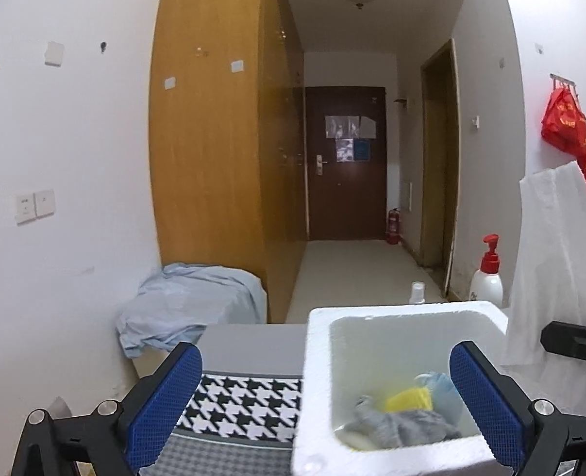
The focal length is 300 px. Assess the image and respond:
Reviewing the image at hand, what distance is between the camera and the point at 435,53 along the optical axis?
6.418 feet

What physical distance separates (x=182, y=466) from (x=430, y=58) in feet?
9.463

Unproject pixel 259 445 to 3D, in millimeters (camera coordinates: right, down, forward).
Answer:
(-45, 232, 277)

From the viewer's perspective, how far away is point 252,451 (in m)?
0.270

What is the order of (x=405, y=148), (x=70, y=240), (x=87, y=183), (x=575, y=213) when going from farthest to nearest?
(x=405, y=148)
(x=87, y=183)
(x=70, y=240)
(x=575, y=213)

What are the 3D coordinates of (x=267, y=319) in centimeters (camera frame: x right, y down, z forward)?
(-13.5, 41.6, 150.6)

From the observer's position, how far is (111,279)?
1.086 metres

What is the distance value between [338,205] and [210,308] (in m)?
2.956

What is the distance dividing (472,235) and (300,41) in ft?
9.691

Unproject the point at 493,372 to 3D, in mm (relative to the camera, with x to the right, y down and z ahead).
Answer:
(65, 44, 74)

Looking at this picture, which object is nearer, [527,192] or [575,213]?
[575,213]

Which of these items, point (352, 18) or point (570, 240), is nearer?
point (570, 240)

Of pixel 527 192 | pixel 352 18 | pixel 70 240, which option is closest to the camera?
pixel 527 192

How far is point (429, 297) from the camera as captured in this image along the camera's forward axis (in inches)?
85.07

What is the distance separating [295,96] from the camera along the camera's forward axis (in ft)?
9.205

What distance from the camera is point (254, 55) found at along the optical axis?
3.966 feet

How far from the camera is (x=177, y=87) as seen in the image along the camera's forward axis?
4.200 ft

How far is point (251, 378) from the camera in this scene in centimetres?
40.1

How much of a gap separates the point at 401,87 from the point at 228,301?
3.334 metres

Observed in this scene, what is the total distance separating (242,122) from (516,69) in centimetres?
137.9

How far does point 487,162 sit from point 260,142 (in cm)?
128.7

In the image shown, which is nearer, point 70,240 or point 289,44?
point 70,240

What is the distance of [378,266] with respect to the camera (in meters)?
2.943
